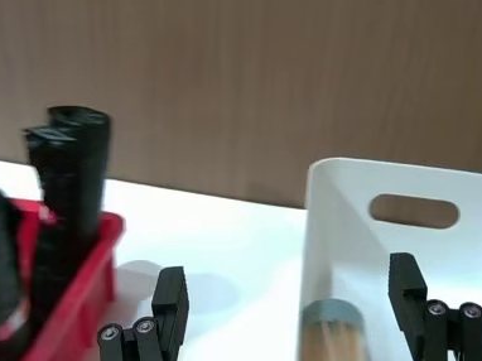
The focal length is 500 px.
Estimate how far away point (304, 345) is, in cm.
34.2
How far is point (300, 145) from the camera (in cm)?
52.4
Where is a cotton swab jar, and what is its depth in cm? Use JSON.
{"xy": [332, 327], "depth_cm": 34.9}
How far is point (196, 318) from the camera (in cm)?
40.1
